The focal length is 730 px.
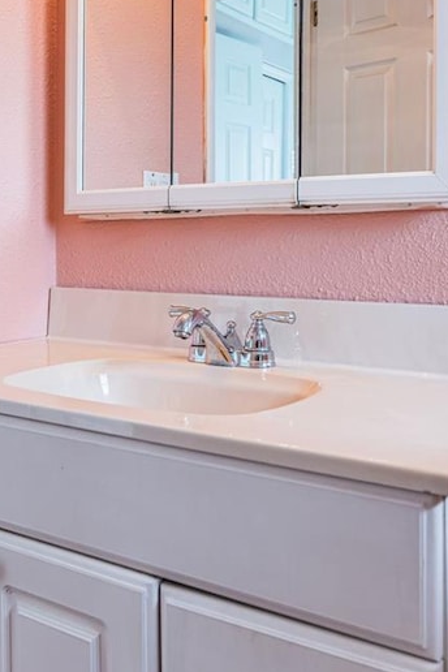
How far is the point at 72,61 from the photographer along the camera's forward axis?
1432mm

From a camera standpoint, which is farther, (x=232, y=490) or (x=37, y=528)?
(x=37, y=528)

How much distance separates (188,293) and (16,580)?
0.58m

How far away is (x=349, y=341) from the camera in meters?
1.19

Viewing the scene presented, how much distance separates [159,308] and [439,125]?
60 centimetres

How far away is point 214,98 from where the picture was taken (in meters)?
1.29

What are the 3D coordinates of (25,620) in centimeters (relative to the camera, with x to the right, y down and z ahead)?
(-25, 35, 97)

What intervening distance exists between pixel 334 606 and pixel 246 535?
0.34ft

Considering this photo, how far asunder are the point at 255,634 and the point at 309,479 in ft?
0.58

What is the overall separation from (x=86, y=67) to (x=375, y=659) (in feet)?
3.86

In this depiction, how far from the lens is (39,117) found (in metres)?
1.47

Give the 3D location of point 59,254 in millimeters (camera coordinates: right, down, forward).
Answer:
(-352, -175, 1543)

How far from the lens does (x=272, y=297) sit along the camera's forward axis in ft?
4.14

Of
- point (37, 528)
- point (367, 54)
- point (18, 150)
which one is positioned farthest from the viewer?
point (18, 150)

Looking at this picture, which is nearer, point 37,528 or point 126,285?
point 37,528

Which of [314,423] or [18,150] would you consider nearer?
[314,423]

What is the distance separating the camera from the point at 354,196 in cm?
113

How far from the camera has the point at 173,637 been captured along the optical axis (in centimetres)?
85

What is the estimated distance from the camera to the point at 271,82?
3.97ft

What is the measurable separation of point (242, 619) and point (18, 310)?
0.86 metres

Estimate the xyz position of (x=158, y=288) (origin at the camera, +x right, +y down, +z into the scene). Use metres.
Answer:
(-0.13, -0.09, 1.40)

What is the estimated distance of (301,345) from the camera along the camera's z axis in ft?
4.03

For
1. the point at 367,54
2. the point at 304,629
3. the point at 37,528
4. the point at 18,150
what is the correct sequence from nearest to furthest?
the point at 304,629 < the point at 37,528 < the point at 367,54 < the point at 18,150
